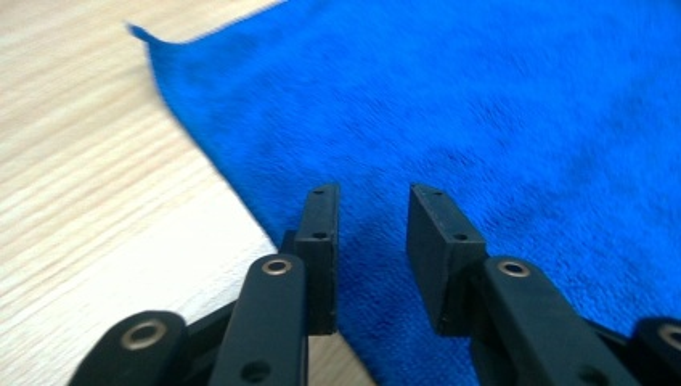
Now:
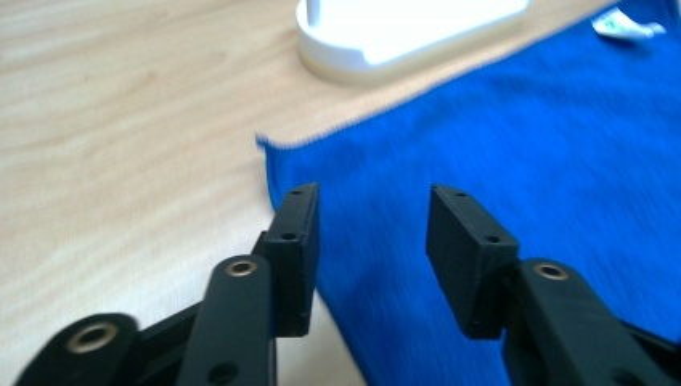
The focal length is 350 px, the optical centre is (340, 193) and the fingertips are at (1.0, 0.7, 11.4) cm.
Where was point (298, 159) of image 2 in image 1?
[188, 56]
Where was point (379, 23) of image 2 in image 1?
out of view
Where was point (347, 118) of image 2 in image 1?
[240, 15]
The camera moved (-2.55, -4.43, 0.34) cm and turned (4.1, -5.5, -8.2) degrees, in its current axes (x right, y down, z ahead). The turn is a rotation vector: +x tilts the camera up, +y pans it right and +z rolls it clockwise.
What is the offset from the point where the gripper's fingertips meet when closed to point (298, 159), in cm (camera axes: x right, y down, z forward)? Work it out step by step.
Match in image 1: (188, 56)
Lens distortion: small
Corrected for the turn = (188, 56) rotated by (-4.1, 5.5, 8.2) degrees = (248, 71)
Parallax in y = 71 − 159 = -88 px
Pixels from centre = 71 − 193 = -122 px
Depth = (focal length × move down − pixels from centre × move ahead) ÷ parallax = (350 × (-4.43) − (-122) × 0.34) ÷ (-88) = (-1550.5 − (-41.48)) ÷ (-88) = -1509.02 ÷ (-88) = 17.1 cm
Right of the camera = (x − centre x) × depth ÷ focal length = (298 − 340) × 17.1 ÷ 350 = -2.1 cm
Down from the camera = (y − centre y) × depth ÷ focal length = (159 − 193) × 17.1 ÷ 350 = -1.7 cm
From the fingertips = (right, down, depth) − fingertips = (-2.1, -1.7, 17.1) − (1.0, 0.7, 11.4) = (-3.1, -2.4, 5.7) cm
Between the fingers? no
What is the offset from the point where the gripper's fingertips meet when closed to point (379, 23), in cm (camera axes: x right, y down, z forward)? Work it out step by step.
Match in image 1: out of view, so can't triangulate
Estimated depth ≈ 21.8 cm
Right of the camera = (x − centre x) × depth ÷ focal length = (379 − 340) × 21.8 ÷ 350 = 2.4 cm
Down from the camera = (y − centre y) × depth ÷ focal length = (23 − 193) × 21.8 ÷ 350 = -10.6 cm
From the fingertips = (right, down, depth) − fingertips = (2.4, -10.6, 21.8) − (1.0, 0.7, 11.4) = (1.4, -11.3, 10.4) cm
Between the fingers? no
